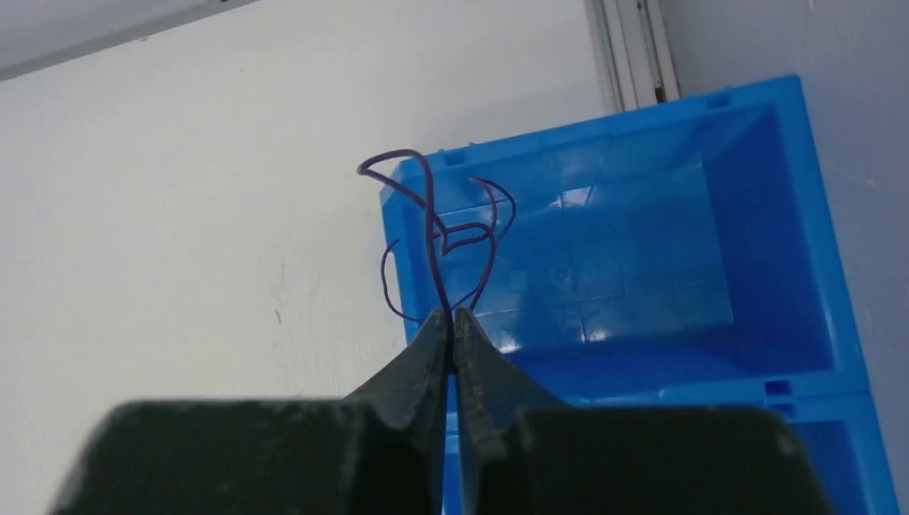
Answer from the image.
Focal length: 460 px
| end effector tip to the blue bin @ x=667, y=295 distance | 240 mm. |
